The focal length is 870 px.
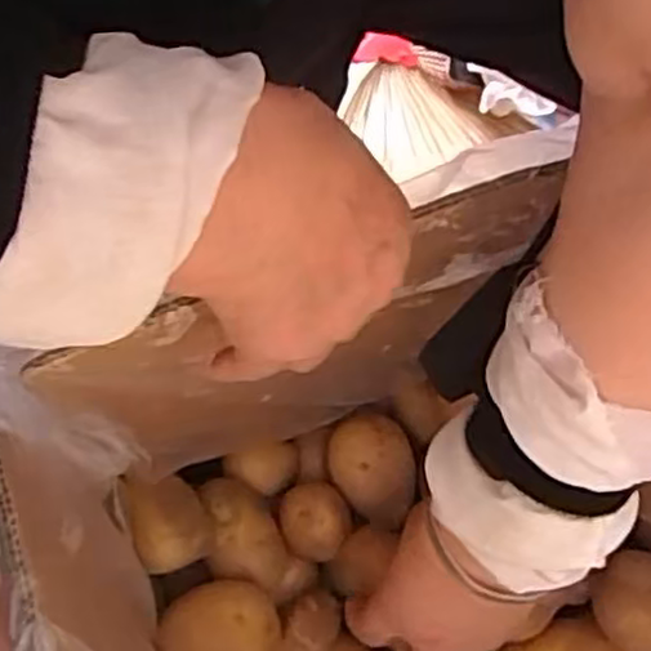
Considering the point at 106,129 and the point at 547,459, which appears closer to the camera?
the point at 106,129

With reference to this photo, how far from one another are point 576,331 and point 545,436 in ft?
0.15

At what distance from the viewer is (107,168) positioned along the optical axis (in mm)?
201

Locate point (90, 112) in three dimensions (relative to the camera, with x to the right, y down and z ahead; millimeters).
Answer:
(-55, -50, 201)

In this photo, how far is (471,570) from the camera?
40.8 cm

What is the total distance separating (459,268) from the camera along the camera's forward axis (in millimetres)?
410

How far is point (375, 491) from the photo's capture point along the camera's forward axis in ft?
1.79

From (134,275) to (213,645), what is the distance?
332 mm

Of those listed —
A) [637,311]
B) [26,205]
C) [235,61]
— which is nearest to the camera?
[26,205]

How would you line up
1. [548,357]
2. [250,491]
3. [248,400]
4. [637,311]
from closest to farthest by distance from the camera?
[637,311] < [548,357] < [248,400] < [250,491]

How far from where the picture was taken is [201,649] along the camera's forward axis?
48.0 centimetres

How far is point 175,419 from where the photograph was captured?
45.0cm

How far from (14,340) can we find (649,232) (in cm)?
19.1

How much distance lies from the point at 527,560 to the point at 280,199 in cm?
20.8

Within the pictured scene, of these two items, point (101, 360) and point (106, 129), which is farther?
point (101, 360)

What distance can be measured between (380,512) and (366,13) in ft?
1.01

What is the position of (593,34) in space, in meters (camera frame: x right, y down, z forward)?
(0.079, -0.086, 0.263)

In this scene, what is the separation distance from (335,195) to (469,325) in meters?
0.17

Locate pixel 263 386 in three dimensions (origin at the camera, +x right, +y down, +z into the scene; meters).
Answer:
(-0.031, 0.031, 0.435)

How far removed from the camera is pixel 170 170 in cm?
20.5

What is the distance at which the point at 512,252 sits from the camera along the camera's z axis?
0.40 metres

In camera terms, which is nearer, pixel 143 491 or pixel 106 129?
pixel 106 129

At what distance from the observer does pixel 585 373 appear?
314 mm
